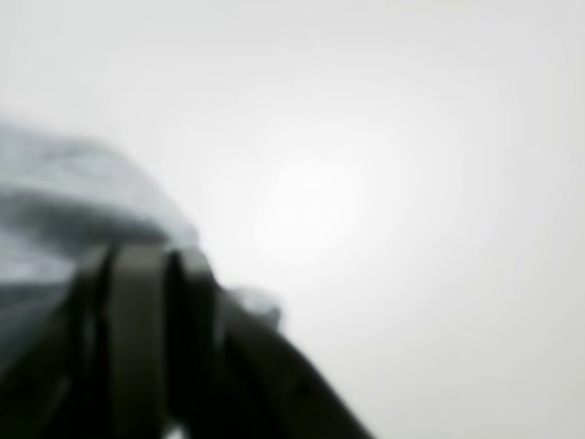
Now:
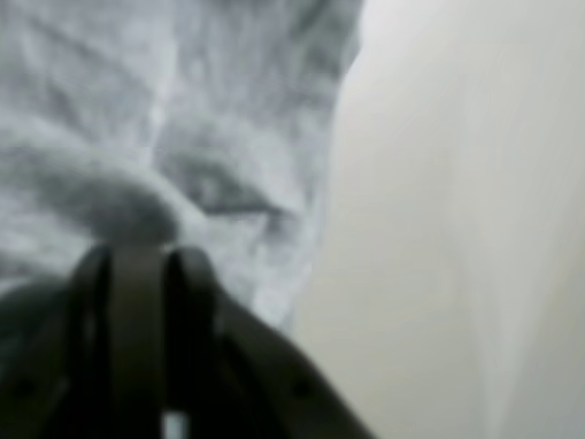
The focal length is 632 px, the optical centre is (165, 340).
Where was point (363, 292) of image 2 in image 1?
out of view
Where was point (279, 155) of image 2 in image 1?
out of view
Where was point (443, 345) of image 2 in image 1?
out of view
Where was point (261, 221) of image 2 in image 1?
out of view
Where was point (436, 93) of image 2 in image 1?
out of view
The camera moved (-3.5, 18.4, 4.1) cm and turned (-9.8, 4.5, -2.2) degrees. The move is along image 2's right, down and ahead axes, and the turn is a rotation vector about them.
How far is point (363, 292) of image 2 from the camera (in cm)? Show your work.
In image 1: out of view, so can't triangulate
Estimated depth ≈ 25.8 cm
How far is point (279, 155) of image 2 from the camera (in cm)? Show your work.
In image 1: out of view, so can't triangulate
Estimated depth ≈ 19.7 cm
